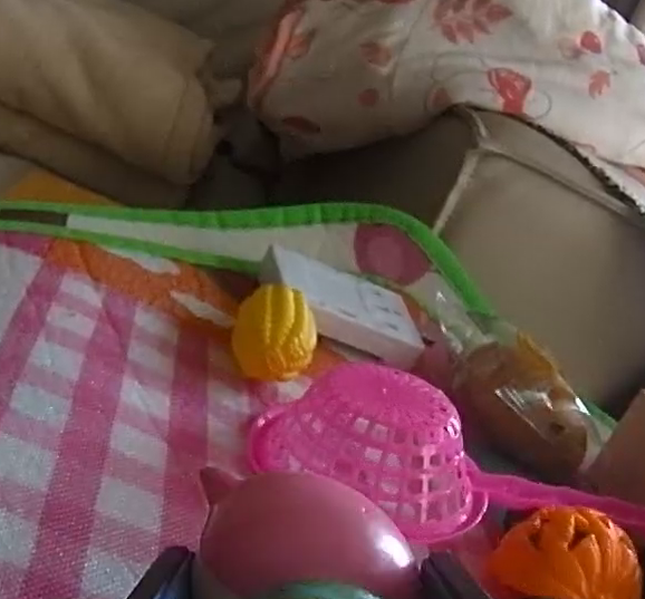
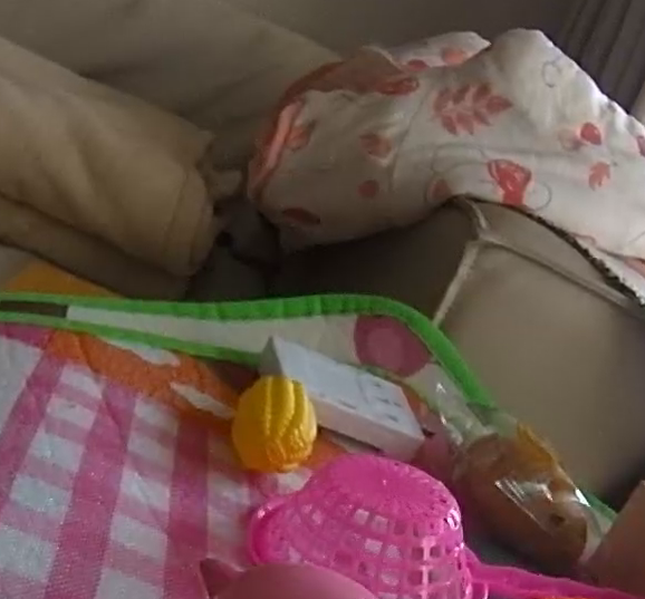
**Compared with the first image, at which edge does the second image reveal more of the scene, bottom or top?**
Top.

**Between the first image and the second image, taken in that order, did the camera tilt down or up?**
Up.

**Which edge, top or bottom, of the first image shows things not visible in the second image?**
Bottom.

